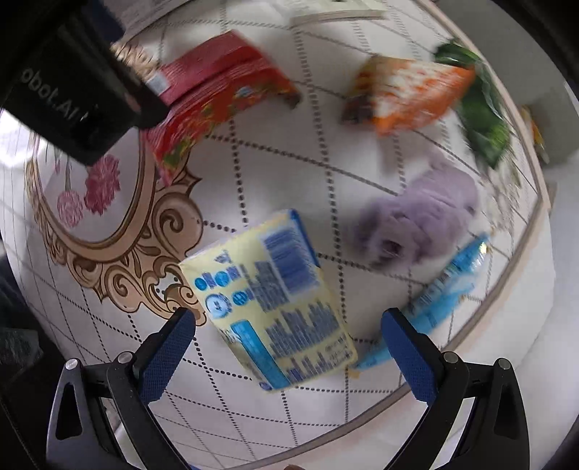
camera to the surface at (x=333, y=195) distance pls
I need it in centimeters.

Maybe 14.9 cm.

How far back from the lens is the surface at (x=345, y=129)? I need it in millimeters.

Maybe 141 mm.

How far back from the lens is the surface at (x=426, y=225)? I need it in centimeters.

Close to 15.8 cm.

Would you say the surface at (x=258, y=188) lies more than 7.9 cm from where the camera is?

yes

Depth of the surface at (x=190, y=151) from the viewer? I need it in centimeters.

Roughly 13.7 cm.

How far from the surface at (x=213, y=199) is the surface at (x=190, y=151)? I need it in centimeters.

Somewhere around 4.0 cm.

